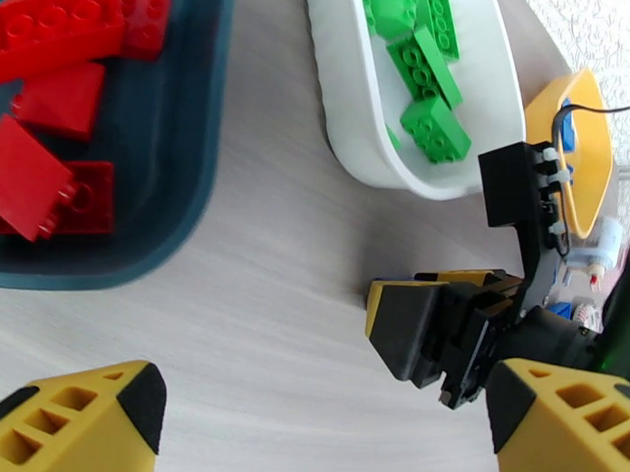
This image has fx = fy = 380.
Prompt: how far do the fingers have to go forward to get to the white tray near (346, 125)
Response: ~15.6 cm

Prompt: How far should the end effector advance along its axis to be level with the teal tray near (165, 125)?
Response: ~12.9 cm

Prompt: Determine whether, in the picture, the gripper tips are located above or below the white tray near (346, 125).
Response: below

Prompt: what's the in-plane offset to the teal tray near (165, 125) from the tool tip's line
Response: 7.9 cm to the left; 3.8 cm up

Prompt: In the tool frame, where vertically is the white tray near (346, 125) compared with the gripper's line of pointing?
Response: 2.9 cm up

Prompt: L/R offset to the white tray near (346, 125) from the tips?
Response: 1.8 cm to the right

